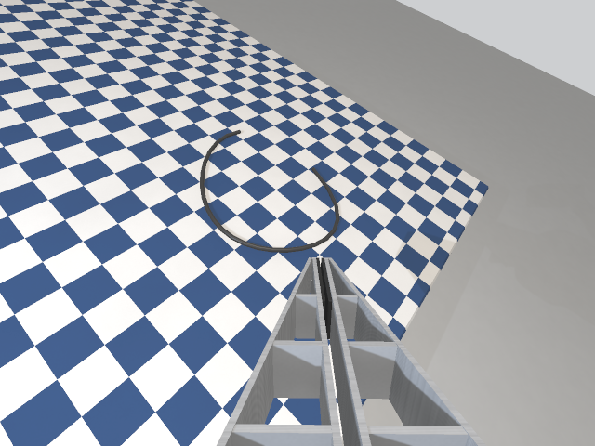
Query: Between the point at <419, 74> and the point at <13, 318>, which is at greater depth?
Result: point at <419, 74>
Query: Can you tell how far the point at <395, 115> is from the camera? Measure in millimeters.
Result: 1859
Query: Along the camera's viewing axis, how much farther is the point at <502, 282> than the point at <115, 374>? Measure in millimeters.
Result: 1022
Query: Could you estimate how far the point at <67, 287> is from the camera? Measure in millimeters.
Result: 177
